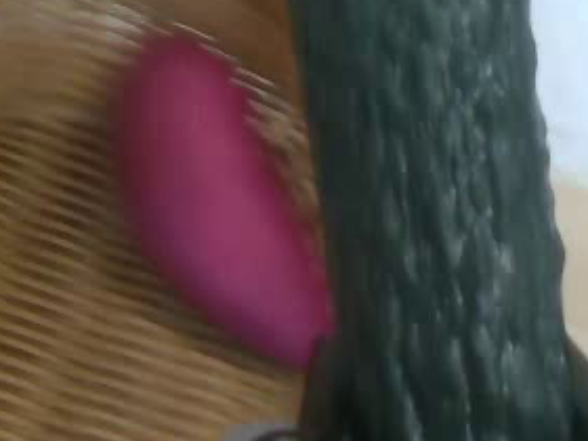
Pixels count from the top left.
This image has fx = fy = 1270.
the depth at the surface at (192,40)?

Along the camera's viewing axis, the surface at (192,40) is 37.8 centimeters out.

Tell me the distance from the viewpoint to the surface at (1,414).

The z-distance from the camera to the surface at (1,414) is 36.9 centimeters.

Determine the distance from the surface at (469,370) to the surface at (1,414).

The surface at (469,370) and the surface at (1,414) sit about 25.5 centimeters from each other.

Is the surface at (465,238) less than 6 centimeters away from where the picture was taken?

no

